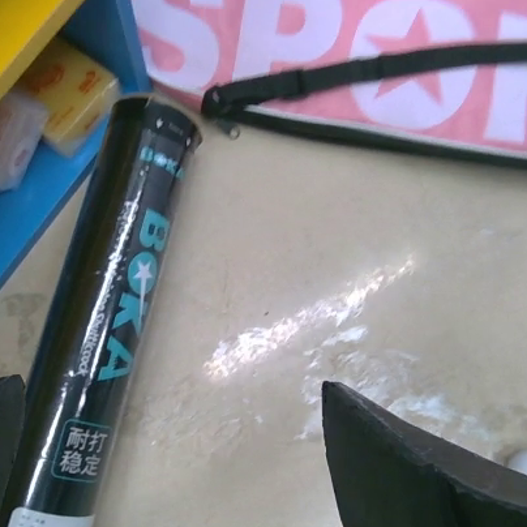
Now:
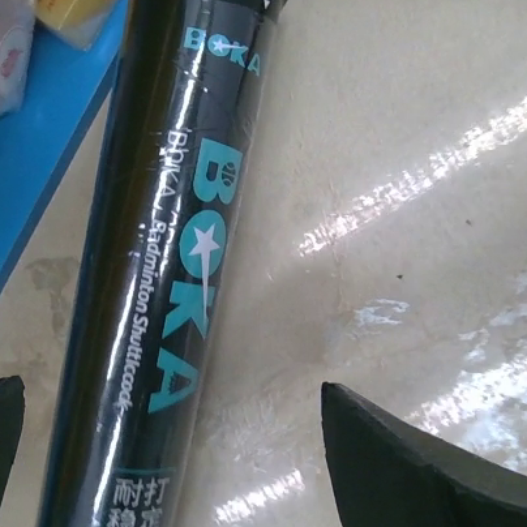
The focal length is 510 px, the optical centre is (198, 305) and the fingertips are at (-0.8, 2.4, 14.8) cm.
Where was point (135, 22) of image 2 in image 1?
[110, 141]
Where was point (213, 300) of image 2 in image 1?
[146, 312]
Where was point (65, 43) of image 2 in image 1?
[56, 153]
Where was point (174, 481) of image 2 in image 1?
[109, 441]
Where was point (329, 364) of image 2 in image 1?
[222, 371]
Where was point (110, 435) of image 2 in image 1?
[69, 394]
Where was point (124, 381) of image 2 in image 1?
[84, 356]
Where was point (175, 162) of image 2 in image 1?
[129, 220]
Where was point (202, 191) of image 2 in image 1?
[145, 240]
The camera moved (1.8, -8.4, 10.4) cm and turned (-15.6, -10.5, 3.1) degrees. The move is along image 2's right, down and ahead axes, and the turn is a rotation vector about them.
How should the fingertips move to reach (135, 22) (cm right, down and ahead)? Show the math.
Match in image 1: (110, 141)
Lens distortion: small
Without the rotation = (110, 141) rotated by (15.6, 10.5, -3.1) degrees = (186, -24)
Parallax in x = 186 - 135 = 51 px
Pixels from centre = 186 - 198 = -12 px
Depth = (focal length · move right - pixels from centre · move ahead) / parallax = (510 · 1.8 - (-12) · 10.4) / 51 = (918 - (-124.8)) / 51 = 1042.8 / 51 = 20.4 cm
Right of the camera = (x - centre x) · depth / focal length = (135 - 198) · 20.4 / 510 = -2.5 cm
Down from the camera = (y - centre y) · depth / focal length = (22 - 305) · 20.4 / 510 = -11.3 cm
Offset = (right, down, depth) - fingertips = (-2.5, -11.3, 20.4) - (-0.8, 2.4, 14.8) = (-1.7, -13.7, 5.6) cm
Is that point where the fingertips would close? no
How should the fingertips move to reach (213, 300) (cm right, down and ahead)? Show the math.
Match in image 1: (146, 312)
Lens distortion: small
Without the rotation = (146, 312) rotated by (15.6, 10.5, -3.1) degrees = (237, 170)
Parallax in y = 170 - 300 = -130 px
Pixels from centre = 170 - 305 = -135 px
Depth = (focal length · move down - pixels from centre · move ahead) / parallax = (510 · (-8.4) - (-135) · 10.4) / (-130) = (-4284 - (-1404)) / (-130) = -2880 / (-130) = 22.2 cm
Right of the camera = (x - centre x) · depth / focal length = (213 - 198) · 22.2 / 510 = 0.7 cm
Down from the camera = (y - centre y) · depth / focal length = (300 - 305) · 22.2 / 510 = -0.2 cm
Offset = (right, down, depth) - fingertips = (0.7, -0.2, 22.2) - (-0.8, 2.4, 14.8) = (1.5, -2.6, 7.4) cm
Is that point where the fingertips would close? no
